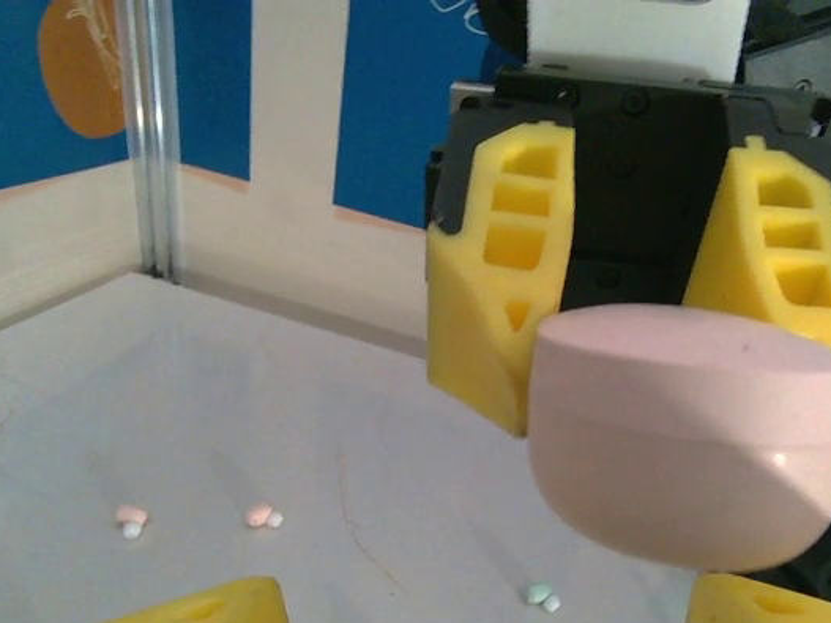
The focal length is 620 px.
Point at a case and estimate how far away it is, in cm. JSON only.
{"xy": [689, 434], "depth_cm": 7.2}
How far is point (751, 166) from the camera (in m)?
0.123
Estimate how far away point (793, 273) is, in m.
0.112
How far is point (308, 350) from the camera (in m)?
0.696
